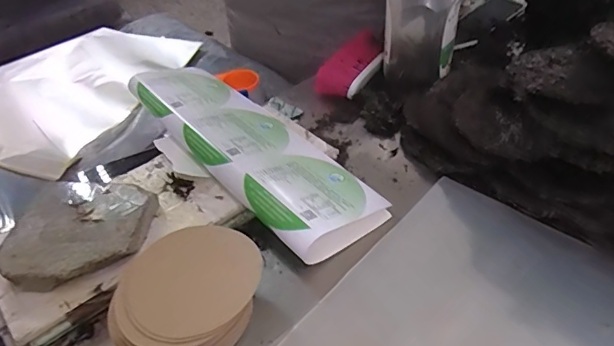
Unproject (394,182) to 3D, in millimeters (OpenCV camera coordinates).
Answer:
(126, 13, 672)

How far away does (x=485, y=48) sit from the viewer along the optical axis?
38.10 inches

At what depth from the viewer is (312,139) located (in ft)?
2.369

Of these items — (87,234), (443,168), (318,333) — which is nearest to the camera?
(318,333)

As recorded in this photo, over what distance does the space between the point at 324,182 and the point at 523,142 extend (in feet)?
0.833

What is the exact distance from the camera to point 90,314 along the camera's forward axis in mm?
526

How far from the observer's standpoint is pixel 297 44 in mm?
1068

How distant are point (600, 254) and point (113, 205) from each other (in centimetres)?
58.5

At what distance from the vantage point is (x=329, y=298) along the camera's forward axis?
20.89 inches

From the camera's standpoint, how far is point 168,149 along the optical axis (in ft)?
2.327

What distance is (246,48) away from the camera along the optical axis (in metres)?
1.188

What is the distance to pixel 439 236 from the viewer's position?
0.596m

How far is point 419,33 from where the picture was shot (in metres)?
0.901

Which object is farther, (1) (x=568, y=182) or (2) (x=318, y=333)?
(1) (x=568, y=182)

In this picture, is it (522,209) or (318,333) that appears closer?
(318,333)

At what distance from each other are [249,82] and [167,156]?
0.346 meters

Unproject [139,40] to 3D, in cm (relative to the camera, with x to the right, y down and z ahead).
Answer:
(-44.1, -34.8, 123.2)

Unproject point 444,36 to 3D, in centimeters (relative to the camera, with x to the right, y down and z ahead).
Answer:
(22.3, -22.2, 76.2)

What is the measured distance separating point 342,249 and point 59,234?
0.338 metres

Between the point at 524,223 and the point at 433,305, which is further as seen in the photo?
the point at 524,223

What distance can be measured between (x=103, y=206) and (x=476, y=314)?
46.4 cm

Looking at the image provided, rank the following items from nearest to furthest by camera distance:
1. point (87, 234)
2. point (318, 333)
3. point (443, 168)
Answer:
point (318, 333), point (87, 234), point (443, 168)

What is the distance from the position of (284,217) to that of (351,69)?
0.401 meters
